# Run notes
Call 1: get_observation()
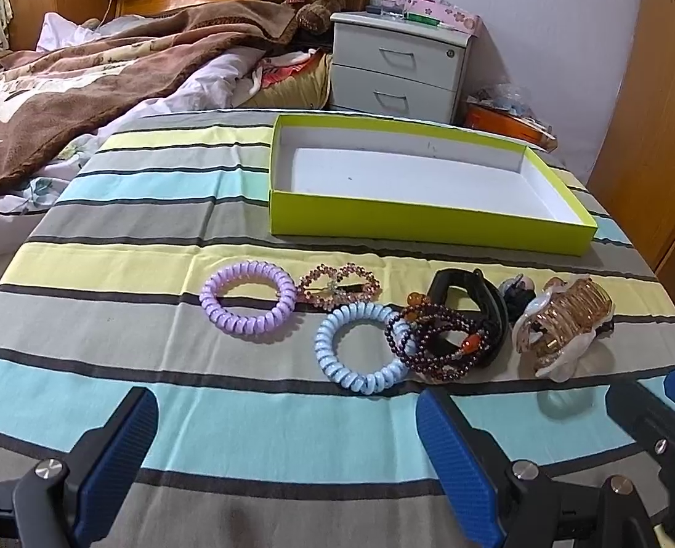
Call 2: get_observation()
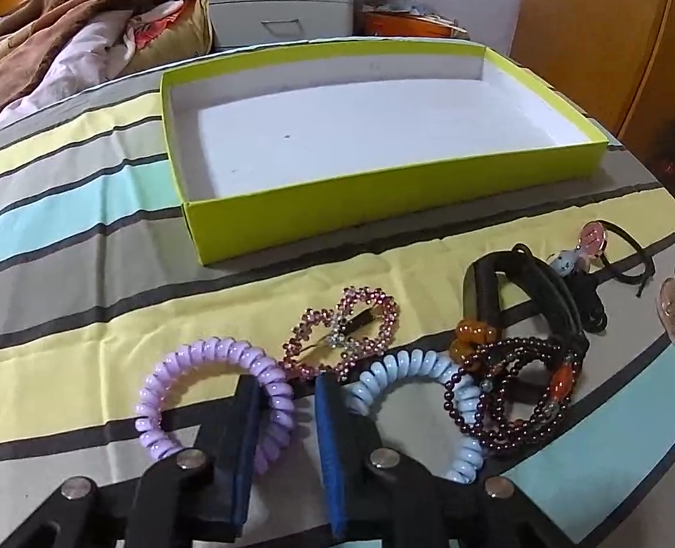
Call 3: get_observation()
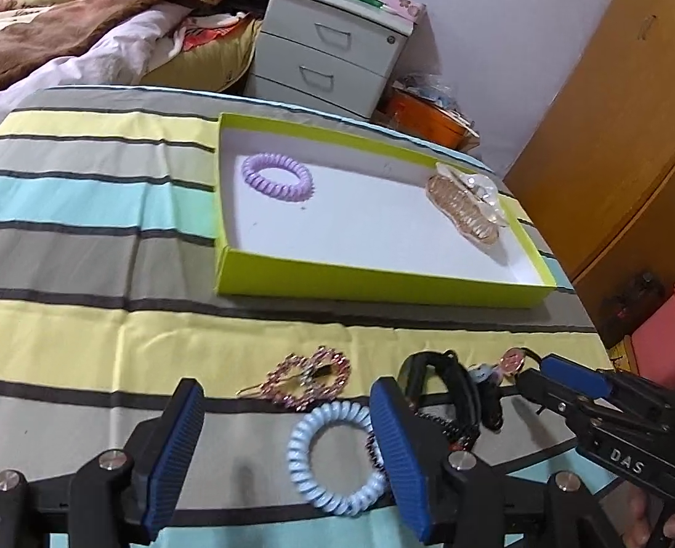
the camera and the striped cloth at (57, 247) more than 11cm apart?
Yep.
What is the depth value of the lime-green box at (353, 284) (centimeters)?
21.2cm.
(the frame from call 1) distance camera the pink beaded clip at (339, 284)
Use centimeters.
22.5cm.
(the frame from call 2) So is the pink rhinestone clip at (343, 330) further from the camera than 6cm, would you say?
Yep.
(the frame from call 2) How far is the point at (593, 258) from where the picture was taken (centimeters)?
17.6cm.
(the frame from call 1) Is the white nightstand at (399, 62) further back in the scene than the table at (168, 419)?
Yep.
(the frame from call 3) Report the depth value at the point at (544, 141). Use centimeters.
119.0cm.
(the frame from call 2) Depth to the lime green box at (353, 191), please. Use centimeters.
15.1cm.
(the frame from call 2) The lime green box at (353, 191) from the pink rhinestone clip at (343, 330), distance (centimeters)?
5.6cm.
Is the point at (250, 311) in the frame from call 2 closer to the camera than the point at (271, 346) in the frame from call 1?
Yep.
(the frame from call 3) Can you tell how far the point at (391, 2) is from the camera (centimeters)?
100.8cm.
